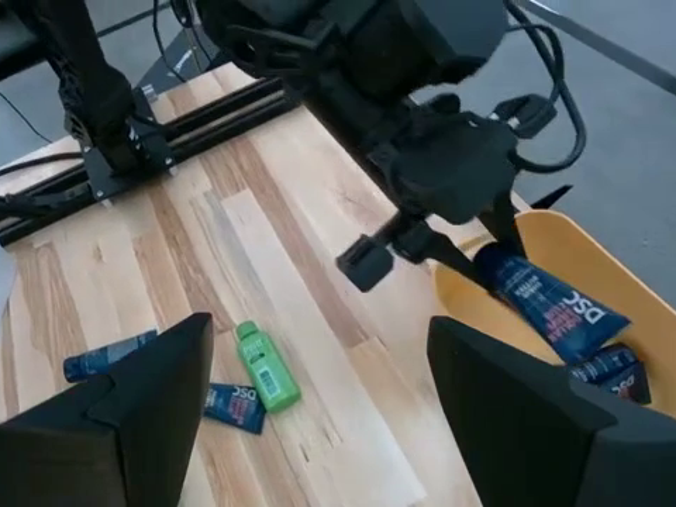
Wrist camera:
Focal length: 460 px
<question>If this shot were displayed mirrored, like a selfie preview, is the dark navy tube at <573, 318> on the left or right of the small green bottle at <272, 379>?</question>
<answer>left</answer>
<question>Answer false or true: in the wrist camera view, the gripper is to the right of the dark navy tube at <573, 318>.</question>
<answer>false</answer>
